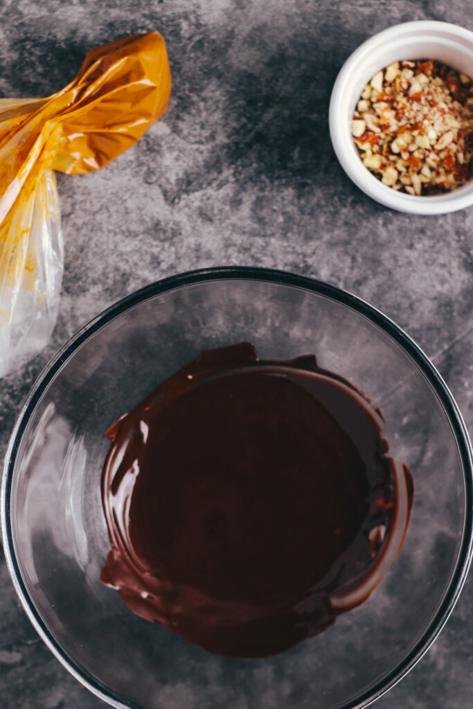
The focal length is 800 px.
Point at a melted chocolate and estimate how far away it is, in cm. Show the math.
Location: (249, 502)
Endpoints: (158, 621), (341, 379)
Span in the image = √((341 − 158)² + (621 − 379)²) = 303 px
True span ≈ 13.5 cm
Depth = focal length × true span / span in the image = 800 × 13.5 / 303 = 35.6 cm
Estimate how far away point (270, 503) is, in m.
0.350
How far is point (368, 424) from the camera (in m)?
0.355
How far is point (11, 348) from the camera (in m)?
0.380
